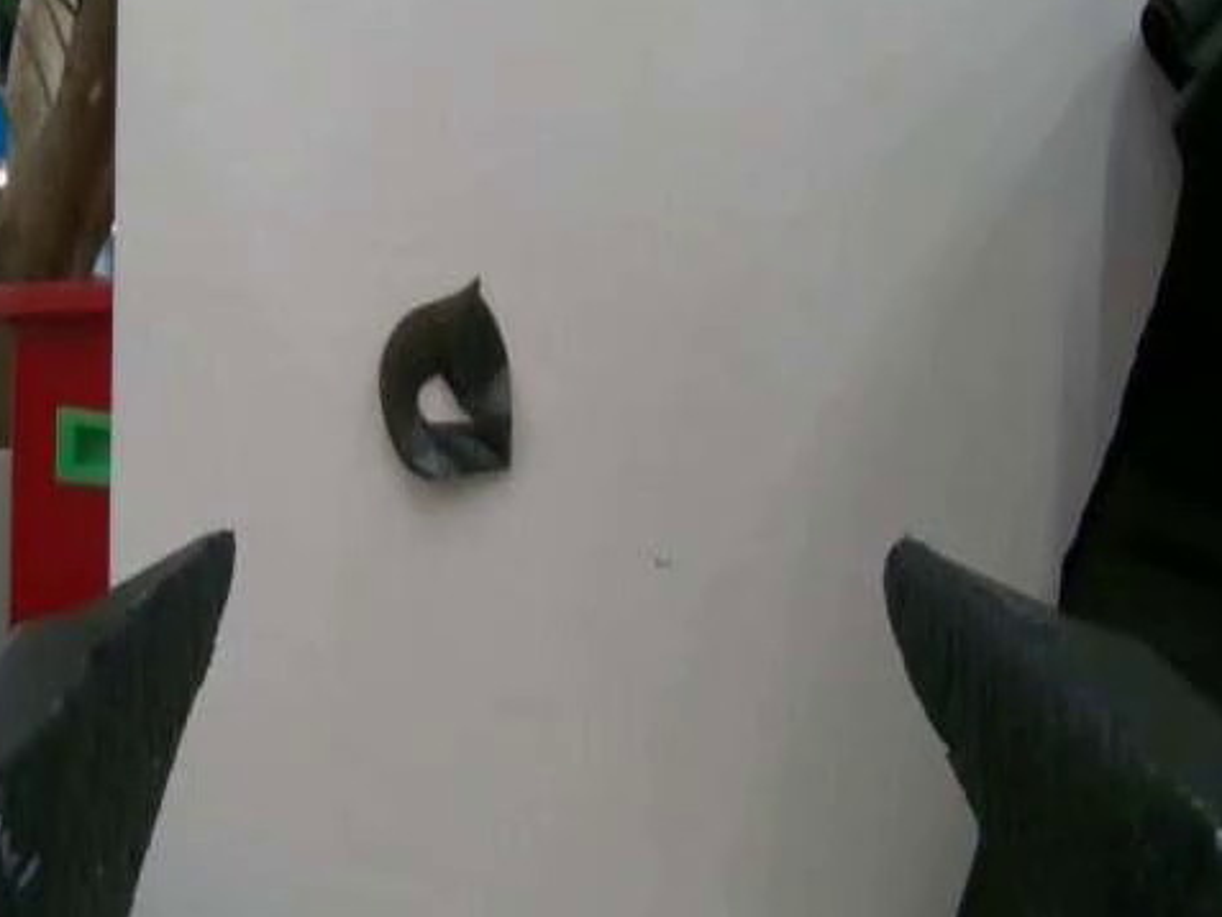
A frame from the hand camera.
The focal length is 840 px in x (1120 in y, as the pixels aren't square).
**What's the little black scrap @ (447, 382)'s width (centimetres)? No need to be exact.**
About 6 cm across.

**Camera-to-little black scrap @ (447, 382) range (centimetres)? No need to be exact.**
Around 39 cm.

